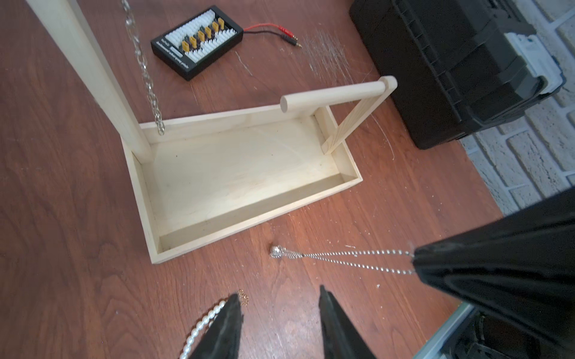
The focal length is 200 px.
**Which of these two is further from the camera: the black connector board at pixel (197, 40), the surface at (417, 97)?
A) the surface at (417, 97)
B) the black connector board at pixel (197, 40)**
A

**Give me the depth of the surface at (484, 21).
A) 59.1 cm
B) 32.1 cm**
B

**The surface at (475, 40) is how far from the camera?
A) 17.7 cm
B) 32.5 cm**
B

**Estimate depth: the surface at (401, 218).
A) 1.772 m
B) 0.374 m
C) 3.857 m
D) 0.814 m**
B

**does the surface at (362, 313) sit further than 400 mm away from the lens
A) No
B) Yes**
A

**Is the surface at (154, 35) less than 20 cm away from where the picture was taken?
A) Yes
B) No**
B

